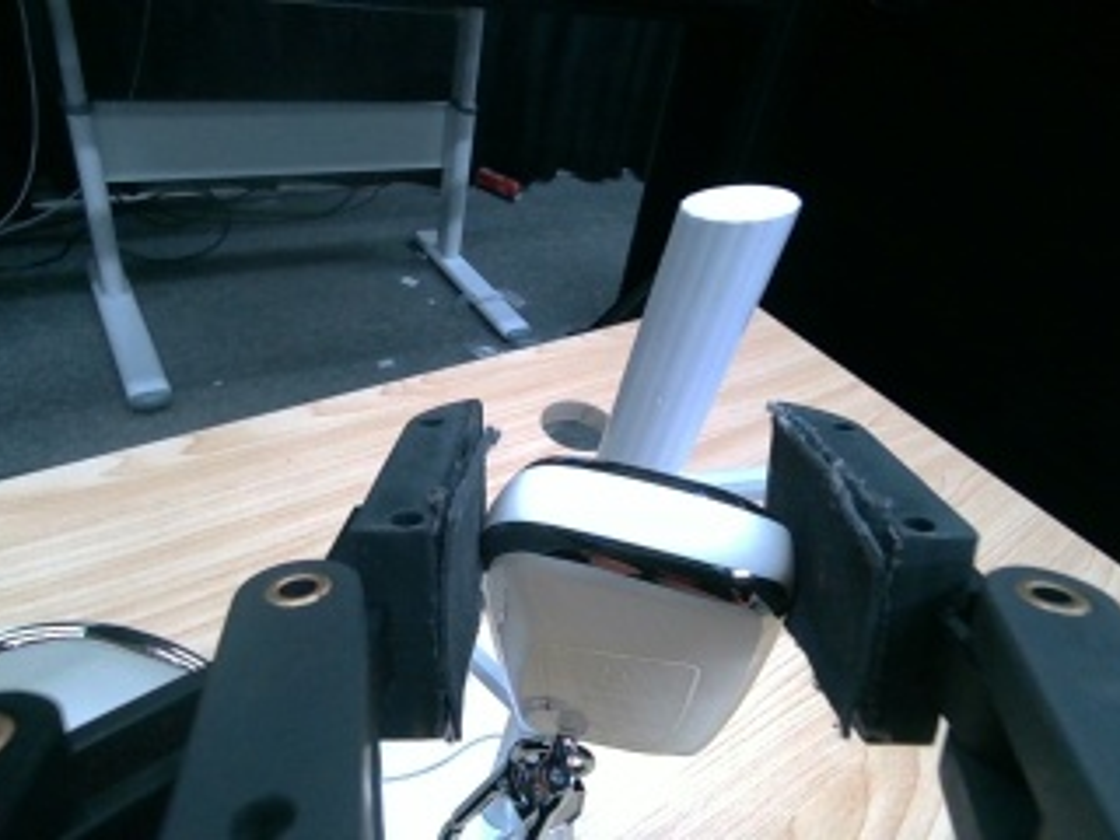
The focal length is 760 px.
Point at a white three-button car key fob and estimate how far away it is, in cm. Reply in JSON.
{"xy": [638, 561], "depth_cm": 8.8}
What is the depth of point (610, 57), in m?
2.367
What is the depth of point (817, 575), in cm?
8.9
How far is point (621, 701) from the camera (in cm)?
10.9
